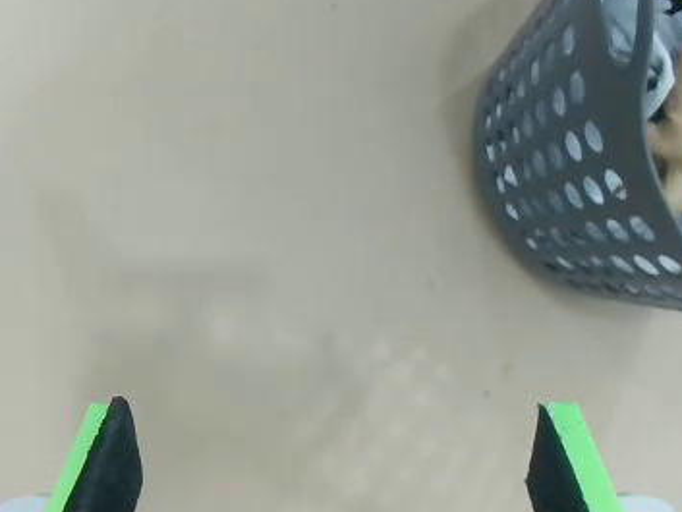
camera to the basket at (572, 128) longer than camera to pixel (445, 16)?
no

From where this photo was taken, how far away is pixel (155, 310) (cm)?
40.7 centimetres

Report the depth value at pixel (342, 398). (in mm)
430 millimetres

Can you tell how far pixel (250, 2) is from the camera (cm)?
43.3 centimetres

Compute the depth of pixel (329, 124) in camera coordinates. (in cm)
44.0 centimetres

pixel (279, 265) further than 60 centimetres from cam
no

